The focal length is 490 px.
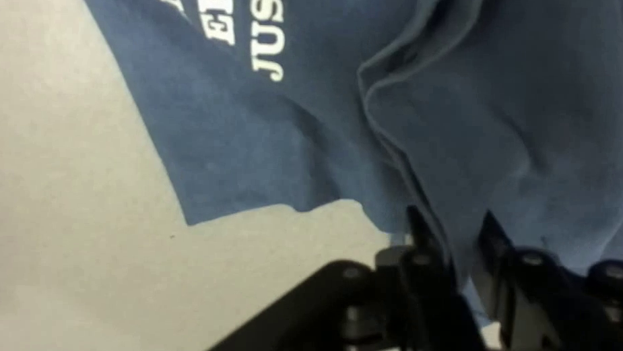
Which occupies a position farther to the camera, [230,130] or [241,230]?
[241,230]

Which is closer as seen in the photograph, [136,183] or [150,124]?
[150,124]

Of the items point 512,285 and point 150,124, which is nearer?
point 512,285

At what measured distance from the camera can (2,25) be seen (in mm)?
189

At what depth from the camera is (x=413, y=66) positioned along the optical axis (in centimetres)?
15.3

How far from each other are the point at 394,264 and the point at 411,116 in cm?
5.5

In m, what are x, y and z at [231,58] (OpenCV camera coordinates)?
(-0.027, -0.040, 0.173)

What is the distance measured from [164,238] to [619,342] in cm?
20.1

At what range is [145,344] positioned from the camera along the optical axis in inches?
11.59

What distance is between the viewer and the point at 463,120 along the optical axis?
0.16m

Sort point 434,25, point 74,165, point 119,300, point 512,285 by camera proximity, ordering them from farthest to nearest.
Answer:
point 119,300, point 74,165, point 434,25, point 512,285

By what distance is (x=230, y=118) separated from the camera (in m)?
0.19

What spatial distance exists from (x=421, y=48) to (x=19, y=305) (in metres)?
0.26

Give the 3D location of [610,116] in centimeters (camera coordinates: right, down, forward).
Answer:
(10.1, -2.0, 15.9)

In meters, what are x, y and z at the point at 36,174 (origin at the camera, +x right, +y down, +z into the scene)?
(-0.120, -0.001, 0.229)

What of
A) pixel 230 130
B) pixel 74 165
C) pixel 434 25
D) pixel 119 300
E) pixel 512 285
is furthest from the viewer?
pixel 119 300

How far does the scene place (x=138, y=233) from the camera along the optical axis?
24.3 cm

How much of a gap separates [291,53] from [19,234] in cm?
17.8

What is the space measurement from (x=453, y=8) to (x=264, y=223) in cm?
12.8

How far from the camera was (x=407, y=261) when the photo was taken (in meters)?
0.12

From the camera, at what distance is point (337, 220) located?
22.3cm

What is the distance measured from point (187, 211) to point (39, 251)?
9.3cm

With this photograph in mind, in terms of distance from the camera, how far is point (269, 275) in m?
0.25
